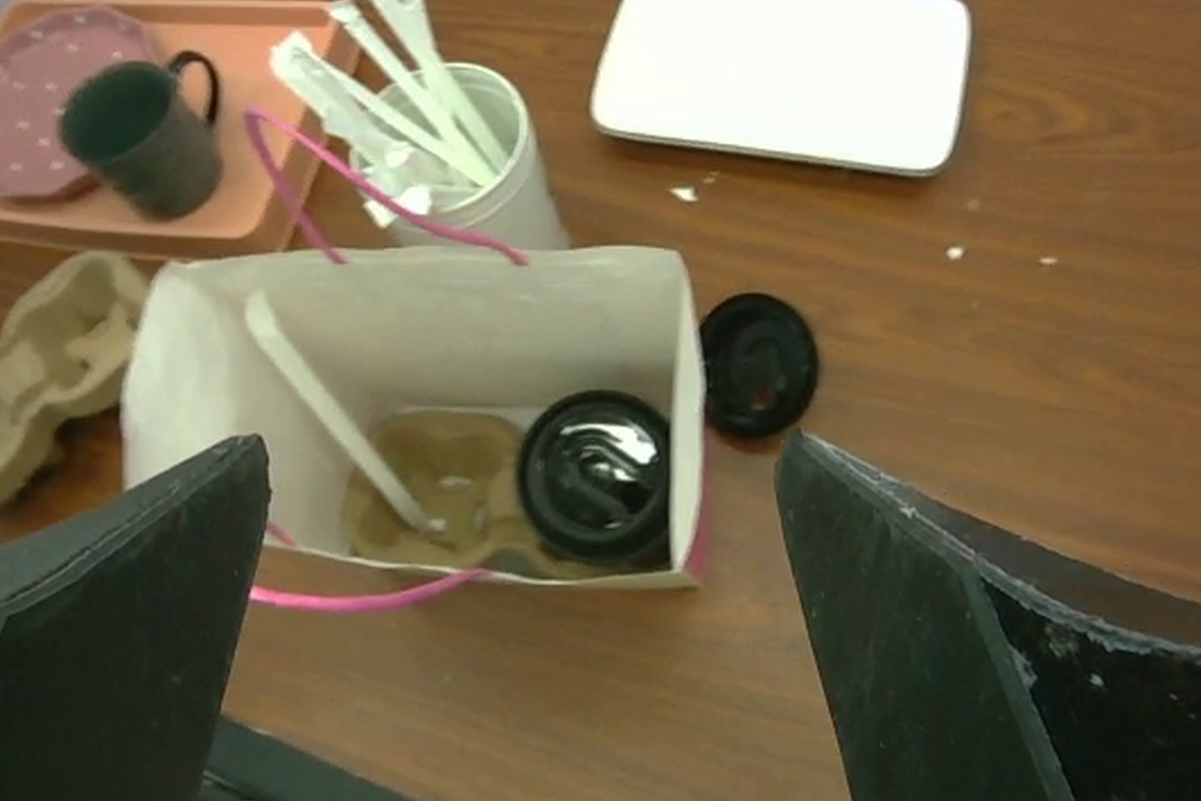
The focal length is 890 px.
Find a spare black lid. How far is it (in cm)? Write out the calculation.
Position in the image: (759, 362)
Endpoints: (755, 295), (767, 436)
Size in pixels = √((767 − 755)² + (436 − 295)²) = 142 px
Actual size ≈ 8.9 cm
Depth = focal length × actual size / size in pixels = 890 × 8.9 / 142 = 55.8 cm
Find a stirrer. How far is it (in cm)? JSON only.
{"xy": [319, 400], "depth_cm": 46.2}
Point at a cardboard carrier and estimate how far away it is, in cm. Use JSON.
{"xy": [432, 479], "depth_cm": 57.4}
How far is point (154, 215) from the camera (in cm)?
69.4
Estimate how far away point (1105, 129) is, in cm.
60.1
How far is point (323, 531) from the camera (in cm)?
51.6
